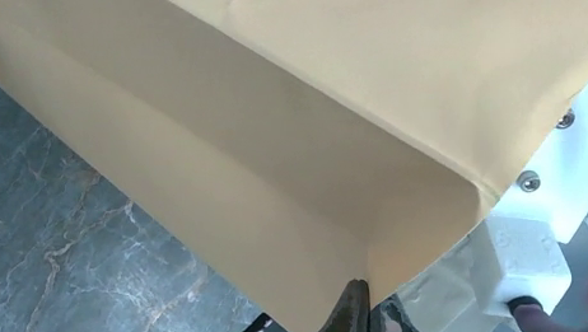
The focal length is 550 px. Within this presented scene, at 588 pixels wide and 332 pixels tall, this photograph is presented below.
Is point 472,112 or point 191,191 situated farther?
point 191,191

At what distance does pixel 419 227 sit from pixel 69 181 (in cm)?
25.3

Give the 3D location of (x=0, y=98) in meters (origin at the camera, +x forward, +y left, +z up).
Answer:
(0.305, 0.145, 0.033)

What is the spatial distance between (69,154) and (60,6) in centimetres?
16.7

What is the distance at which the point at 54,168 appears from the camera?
315 millimetres

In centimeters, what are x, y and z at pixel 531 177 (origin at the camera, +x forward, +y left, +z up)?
(13.3, -6.0, -0.3)

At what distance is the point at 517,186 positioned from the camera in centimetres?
13.5

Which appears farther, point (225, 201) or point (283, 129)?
point (225, 201)

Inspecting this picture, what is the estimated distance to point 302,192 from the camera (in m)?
0.135

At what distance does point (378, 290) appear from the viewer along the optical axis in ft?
0.430

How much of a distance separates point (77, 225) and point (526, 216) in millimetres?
253

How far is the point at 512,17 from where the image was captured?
0.109 metres

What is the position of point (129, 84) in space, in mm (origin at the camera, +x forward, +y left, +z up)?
(166, 45, 22)

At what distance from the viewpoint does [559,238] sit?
0.143 meters

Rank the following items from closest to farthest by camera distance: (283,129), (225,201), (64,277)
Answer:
(283,129), (225,201), (64,277)

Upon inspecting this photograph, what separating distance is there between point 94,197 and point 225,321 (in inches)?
4.40

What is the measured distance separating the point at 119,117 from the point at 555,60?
133 mm

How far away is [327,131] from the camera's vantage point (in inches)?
4.58

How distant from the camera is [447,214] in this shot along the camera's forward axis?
10.4cm

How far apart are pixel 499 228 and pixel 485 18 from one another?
55mm

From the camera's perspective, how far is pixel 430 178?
0.336 feet

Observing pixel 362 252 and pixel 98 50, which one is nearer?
pixel 362 252

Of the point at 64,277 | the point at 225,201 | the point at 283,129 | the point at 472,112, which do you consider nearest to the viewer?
the point at 472,112
